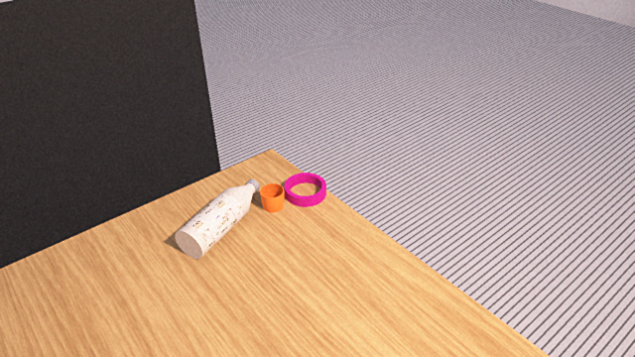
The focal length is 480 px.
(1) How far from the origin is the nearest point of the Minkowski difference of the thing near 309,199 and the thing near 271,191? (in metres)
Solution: 0.01m
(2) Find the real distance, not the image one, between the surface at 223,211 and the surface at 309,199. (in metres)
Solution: 0.19m
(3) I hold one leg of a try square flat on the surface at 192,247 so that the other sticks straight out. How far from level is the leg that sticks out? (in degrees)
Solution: 0 deg
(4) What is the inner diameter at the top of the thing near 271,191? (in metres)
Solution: 0.05m
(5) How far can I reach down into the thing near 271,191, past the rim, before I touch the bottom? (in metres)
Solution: 0.04m
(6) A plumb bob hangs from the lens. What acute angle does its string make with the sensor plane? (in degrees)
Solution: 38 deg
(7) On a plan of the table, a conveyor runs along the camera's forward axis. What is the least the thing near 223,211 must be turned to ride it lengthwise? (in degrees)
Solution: 30 deg
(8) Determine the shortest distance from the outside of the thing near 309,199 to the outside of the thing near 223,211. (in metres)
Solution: 0.06m
